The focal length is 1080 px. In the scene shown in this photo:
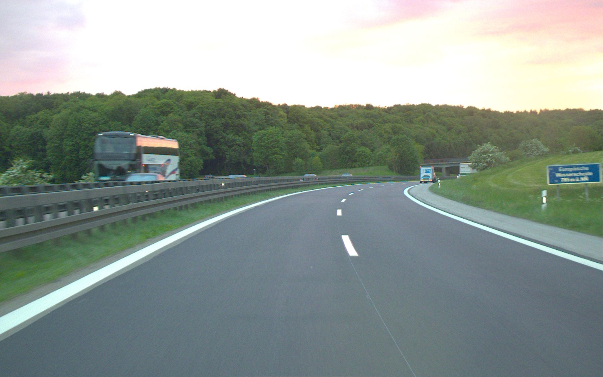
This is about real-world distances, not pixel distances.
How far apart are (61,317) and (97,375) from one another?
335 cm

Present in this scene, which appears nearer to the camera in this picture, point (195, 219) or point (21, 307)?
point (21, 307)

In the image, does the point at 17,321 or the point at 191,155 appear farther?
the point at 191,155

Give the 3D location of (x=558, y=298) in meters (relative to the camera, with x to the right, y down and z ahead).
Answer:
(3.11, 1.36, 12.91)

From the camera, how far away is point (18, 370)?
804 centimetres

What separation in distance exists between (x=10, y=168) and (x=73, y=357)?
7013cm

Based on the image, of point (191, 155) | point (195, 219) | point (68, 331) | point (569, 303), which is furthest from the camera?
point (191, 155)

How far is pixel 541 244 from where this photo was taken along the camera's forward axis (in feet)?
74.0

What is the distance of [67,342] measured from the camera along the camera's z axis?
9.41 m

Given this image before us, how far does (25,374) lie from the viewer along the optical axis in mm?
7925

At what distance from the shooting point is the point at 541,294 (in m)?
13.3

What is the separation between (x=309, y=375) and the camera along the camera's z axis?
7.98 meters

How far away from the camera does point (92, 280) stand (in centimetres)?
1463

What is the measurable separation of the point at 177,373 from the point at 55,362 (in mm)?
1166

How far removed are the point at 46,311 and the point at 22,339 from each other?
193cm

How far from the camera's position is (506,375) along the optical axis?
8.08 metres

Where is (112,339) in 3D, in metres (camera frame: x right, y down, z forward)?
(-1.65, 1.35, 9.48)

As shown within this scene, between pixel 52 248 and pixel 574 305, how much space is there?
339 inches

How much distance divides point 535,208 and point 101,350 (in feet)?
99.3

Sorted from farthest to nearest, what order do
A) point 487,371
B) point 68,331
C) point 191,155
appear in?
point 191,155 → point 68,331 → point 487,371

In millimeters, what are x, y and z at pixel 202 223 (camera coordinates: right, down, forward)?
(-2661, 1050, 29451)

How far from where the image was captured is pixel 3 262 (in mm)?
14937

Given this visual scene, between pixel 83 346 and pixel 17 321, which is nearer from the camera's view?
pixel 83 346
